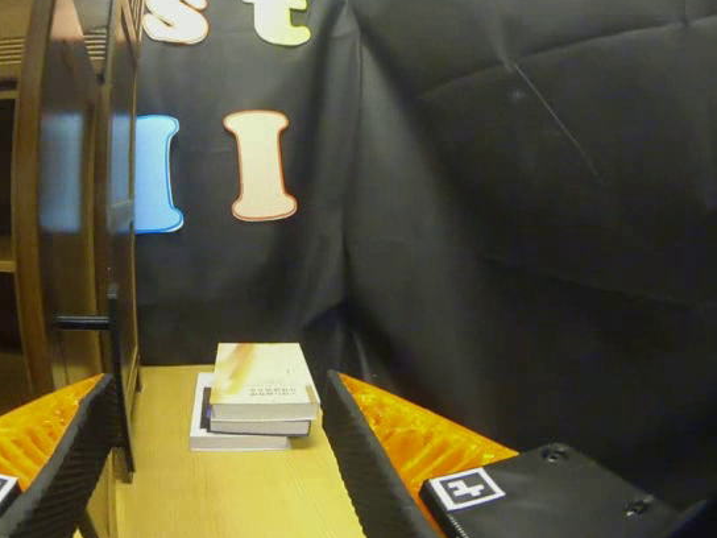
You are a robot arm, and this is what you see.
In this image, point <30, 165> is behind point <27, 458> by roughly 2.3 inches.
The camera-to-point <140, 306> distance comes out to 36.6 inches.
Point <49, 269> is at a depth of 6.3 inches.
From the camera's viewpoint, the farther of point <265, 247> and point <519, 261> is point <265, 247>.
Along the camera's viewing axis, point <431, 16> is 31.4 inches out.
